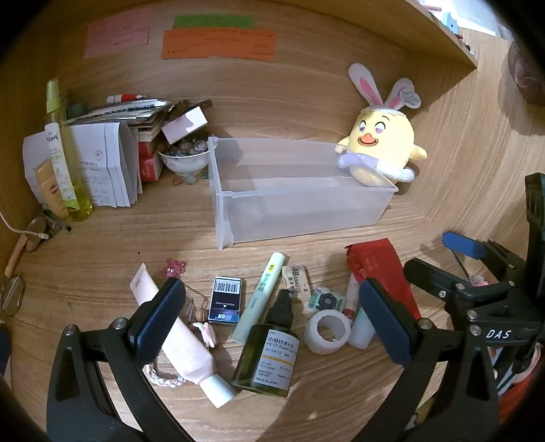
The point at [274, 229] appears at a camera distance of 25cm.
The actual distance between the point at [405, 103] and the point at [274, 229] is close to 39cm.
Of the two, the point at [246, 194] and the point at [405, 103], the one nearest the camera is the point at [246, 194].
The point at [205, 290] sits 19cm from the camera.
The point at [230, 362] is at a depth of 14cm.
